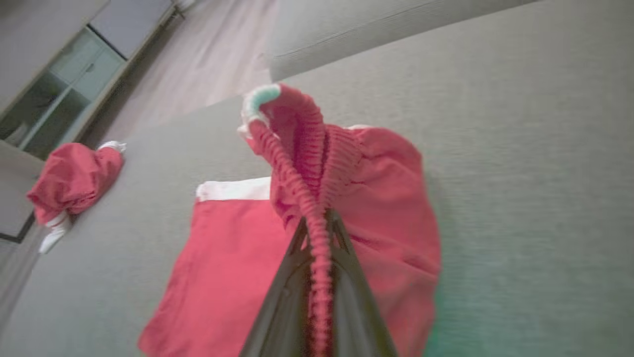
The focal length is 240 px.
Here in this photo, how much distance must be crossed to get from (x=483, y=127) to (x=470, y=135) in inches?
0.44

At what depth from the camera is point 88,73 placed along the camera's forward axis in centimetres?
165.1

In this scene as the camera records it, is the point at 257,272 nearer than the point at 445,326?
No

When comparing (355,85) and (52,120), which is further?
(52,120)

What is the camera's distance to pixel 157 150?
0.393m

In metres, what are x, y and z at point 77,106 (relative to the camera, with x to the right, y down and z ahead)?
(-1.755, -0.674, 1.705)

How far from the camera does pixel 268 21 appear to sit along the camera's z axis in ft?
4.830

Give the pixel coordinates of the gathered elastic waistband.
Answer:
[307,199]

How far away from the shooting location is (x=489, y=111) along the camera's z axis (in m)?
0.183

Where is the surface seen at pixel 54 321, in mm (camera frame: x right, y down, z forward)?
(-356, 167, 309)

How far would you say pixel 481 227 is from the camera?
14.9 cm

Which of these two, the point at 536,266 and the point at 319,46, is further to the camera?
the point at 319,46

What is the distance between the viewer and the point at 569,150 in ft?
0.486

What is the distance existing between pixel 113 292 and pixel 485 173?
38.4 cm

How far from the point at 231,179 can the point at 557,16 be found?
0.353 metres

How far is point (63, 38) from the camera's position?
1.764 m

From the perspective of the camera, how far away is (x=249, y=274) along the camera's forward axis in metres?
0.191
